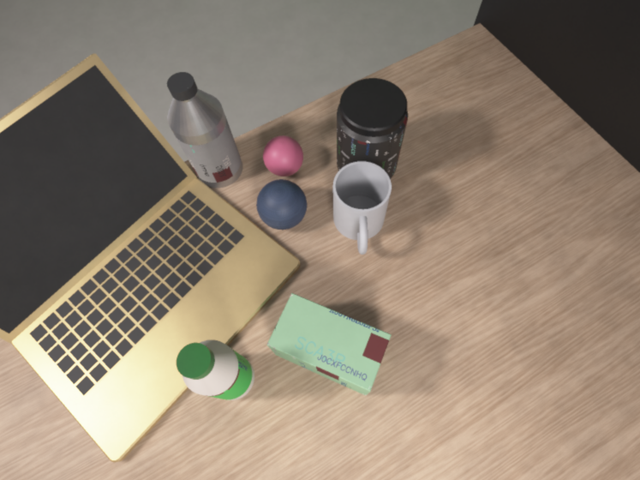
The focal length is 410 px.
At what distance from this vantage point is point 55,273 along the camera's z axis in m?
0.514

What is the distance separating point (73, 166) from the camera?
492 millimetres

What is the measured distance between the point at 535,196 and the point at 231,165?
1.399 feet

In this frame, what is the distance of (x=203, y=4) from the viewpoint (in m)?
1.750

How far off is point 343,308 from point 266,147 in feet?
0.789

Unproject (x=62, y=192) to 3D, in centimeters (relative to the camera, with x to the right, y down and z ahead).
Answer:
(-30.5, -5.6, 49.2)

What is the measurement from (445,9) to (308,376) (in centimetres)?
171.4

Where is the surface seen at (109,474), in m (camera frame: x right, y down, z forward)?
(-0.232, 0.258, 0.453)

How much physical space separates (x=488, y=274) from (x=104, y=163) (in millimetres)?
505

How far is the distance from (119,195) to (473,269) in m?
0.469

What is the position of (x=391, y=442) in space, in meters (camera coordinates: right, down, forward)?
(0.080, 0.226, 0.455)

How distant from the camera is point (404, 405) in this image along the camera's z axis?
1.542 ft

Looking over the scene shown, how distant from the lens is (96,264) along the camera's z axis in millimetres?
542

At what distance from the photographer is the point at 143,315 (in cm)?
51.2

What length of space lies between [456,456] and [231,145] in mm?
463

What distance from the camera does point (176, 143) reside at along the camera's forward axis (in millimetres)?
1459

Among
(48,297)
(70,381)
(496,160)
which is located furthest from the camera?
(496,160)

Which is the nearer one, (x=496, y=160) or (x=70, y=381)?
(x=70, y=381)

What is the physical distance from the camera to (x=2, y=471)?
1.505 ft

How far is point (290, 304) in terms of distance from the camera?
17.65 inches

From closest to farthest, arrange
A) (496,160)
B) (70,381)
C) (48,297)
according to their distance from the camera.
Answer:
(70,381) → (48,297) → (496,160)

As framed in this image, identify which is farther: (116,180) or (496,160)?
(496,160)
